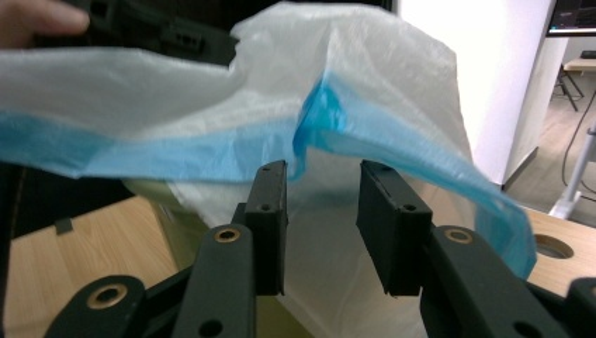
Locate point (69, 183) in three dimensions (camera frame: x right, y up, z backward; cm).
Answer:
(-80.7, -5.4, -107.5)

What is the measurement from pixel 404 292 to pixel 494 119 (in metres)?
1.774

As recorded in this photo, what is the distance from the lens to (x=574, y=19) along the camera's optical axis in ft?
4.165

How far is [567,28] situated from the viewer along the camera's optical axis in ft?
4.238

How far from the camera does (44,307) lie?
0.332 meters

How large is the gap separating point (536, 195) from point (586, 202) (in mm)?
215

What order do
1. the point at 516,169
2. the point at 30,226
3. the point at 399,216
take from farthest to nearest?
the point at 516,169
the point at 30,226
the point at 399,216

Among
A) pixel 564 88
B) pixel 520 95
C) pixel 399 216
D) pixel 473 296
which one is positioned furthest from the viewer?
pixel 564 88

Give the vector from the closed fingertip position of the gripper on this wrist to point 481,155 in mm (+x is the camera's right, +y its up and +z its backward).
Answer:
(980, 77, -1521)

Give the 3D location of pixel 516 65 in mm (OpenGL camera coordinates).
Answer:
(1014, 477, -1403)

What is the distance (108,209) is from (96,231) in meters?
0.066

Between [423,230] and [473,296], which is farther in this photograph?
[423,230]

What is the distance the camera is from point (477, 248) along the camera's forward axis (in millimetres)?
63

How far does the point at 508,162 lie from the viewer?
158.5cm

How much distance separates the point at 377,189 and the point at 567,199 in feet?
6.405

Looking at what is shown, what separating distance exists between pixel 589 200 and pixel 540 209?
304 millimetres

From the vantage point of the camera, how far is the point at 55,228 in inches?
18.48

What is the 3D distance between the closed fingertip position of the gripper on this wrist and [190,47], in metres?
0.116

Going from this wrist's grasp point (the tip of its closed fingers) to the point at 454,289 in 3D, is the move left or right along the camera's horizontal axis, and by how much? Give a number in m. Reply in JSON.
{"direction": "right", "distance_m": 0.020}

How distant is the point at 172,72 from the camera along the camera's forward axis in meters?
0.155

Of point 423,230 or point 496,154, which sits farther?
point 496,154

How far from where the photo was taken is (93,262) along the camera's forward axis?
0.395m

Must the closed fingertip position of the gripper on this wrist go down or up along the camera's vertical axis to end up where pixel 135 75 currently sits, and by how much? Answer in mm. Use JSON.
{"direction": "up", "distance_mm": 53}

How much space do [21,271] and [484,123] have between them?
1.809 metres

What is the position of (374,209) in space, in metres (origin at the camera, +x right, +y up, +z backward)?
(0.021, -0.011, -0.084)

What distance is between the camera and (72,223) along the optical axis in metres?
0.481

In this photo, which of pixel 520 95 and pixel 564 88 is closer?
pixel 520 95
